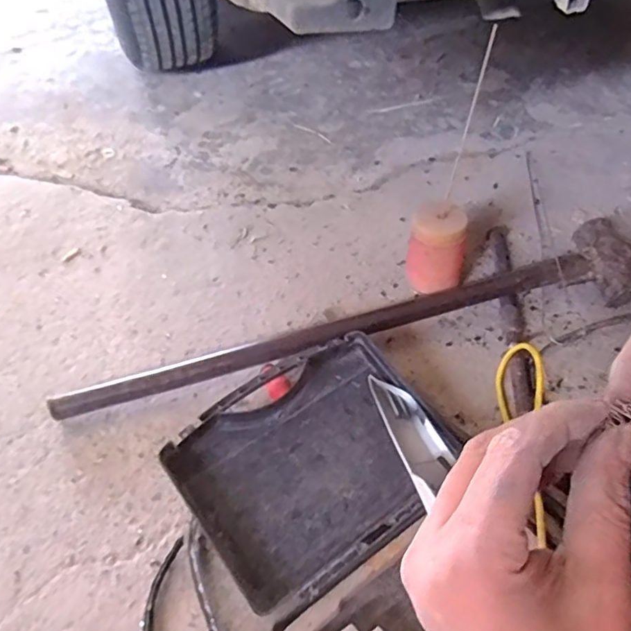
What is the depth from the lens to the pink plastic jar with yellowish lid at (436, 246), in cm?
83.8
